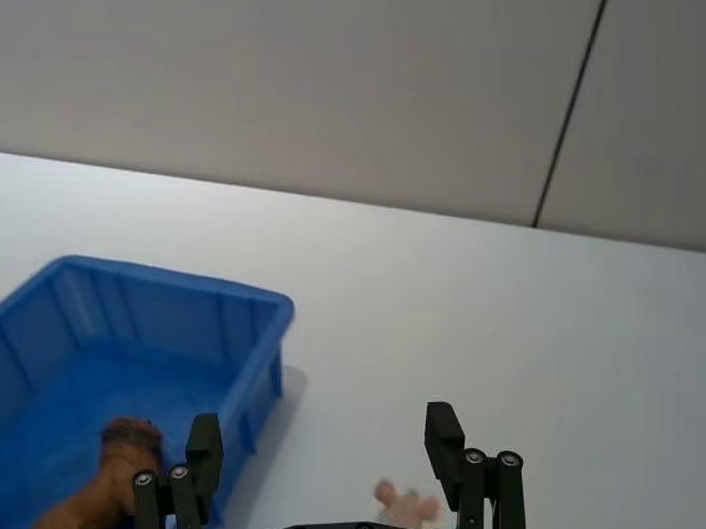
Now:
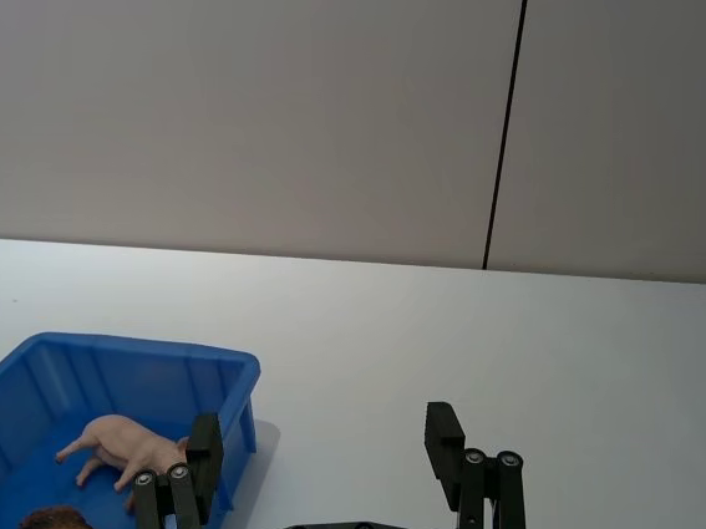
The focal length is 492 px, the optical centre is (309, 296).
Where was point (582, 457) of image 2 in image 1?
[628, 437]
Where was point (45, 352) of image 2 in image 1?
[71, 276]
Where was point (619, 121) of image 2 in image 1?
out of view
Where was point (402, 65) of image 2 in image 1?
out of view
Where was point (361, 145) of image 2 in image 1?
[419, 77]
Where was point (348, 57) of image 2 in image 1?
out of view
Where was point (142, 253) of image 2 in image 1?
[174, 180]
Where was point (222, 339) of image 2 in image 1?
[252, 277]
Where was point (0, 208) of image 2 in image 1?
[30, 122]
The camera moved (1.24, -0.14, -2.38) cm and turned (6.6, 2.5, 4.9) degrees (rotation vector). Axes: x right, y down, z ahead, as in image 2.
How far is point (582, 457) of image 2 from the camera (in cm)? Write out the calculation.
In image 1: (628, 437)
Lens distortion: small
Corrected for the turn = (628, 437) rotated by (-6.6, -2.5, -4.9) degrees = (623, 468)
Disparity in x = 623 − 582 = 41 px
Pixels from centre = 623 − 309 = 314 px
Depth = (focal length × move right − pixels from centre × move ahead) / disparity = (492 × 1.24 − 314 × (-2.38)) / 41 = (610.08 − (-747.32)) / 41 = 1357.4 / 41 = 33.1 cm
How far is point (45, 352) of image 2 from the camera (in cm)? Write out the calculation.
In image 1: (71, 276)
Lens distortion: small
Corrected for the turn = (71, 276) rotated by (-6.6, -2.5, -4.9) degrees = (44, 355)
Disparity in y = 355 − 352 = 3 px, too small to triangulate
Depth by eye ≈ 35.9 cm
